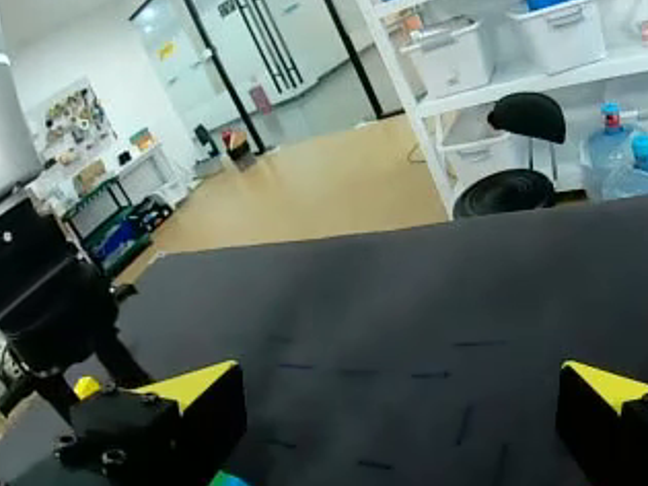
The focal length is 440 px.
Which has the larger depth value, the point at 239,97 or the point at 358,445? Use a full sentence.
Answer:
For the point at 239,97 versus the point at 358,445, the deeper object is the point at 239,97.
I'd like the distance from the camera to the point at 546,421. Use a full sentence.
Answer:
The point at 546,421 sits 0.24 m from the camera.
which of the point at 136,252 and the point at 500,155 does the camera see from farther away
Use a full sentence.
Answer:
Ranking the point at 136,252 and the point at 500,155 by depth, the farther comes out as the point at 136,252.
Estimate depth: the point at 350,1. Use a full sentence.
Answer:
The estimated depth of the point at 350,1 from the camera is 3.11 m.
Say whether the point at 196,33 is located less than 9.4 m from the camera that shot this.
Answer:
Yes
